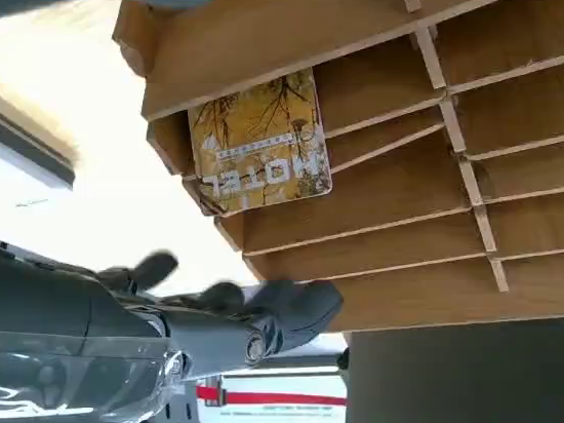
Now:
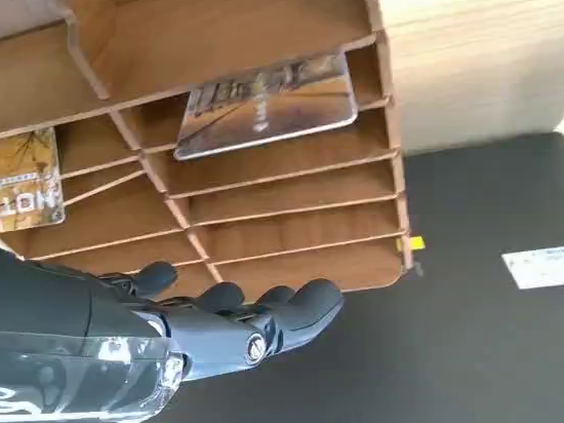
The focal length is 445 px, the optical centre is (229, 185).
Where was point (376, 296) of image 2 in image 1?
out of view
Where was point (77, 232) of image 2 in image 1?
[312, 218]
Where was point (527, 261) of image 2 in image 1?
out of view
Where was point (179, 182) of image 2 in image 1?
[484, 136]
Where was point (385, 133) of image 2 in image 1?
out of view
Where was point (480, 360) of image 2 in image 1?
out of view
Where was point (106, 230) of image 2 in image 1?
[352, 214]
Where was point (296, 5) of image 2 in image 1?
out of view
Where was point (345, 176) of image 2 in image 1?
out of view
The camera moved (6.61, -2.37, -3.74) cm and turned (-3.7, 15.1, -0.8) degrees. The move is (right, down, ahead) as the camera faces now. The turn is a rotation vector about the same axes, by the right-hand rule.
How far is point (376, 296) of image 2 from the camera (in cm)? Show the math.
In image 1: out of view, so can't triangulate
Depth by eye ≈ 30.9 cm
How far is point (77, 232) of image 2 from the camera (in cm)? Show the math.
In image 1: (312, 218)
Lens distortion: small
Without the rotation = (312, 218) rotated by (3.7, -15.1, 0.8) degrees = (193, 189)
Shift in x = 193 - 77 = 116 px
Pixels from centre = 193 - 229 = -36 px
Depth = (focal length · move right - pixels from centre · move ahead) / shift = (445 · 6.61 - (-36) · (-3.74)) / 116 = (2941.45 - 134.64) / 116 = 2806.81 / 116 = 24.2 cm
